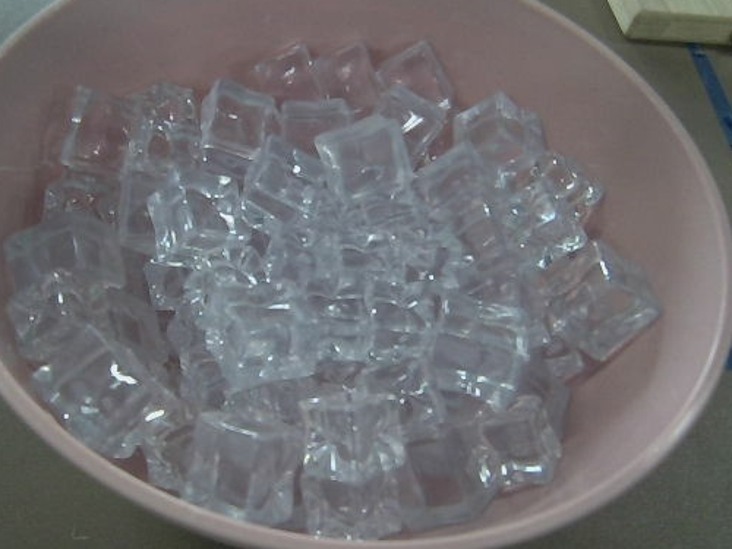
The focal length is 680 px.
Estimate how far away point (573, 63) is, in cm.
22.2
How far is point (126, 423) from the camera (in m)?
0.162
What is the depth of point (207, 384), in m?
0.183
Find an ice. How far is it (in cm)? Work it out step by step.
Pixel: (245, 454)
Edges: (192, 456), (294, 476)
Span in pixels = √((294 - 192)² + (476 - 456)²) = 104 px
Physical span ≈ 2.5 cm
Distance = focal length × physical span / span in pixels = 680 × 2.5 / 104 = 16.3 cm
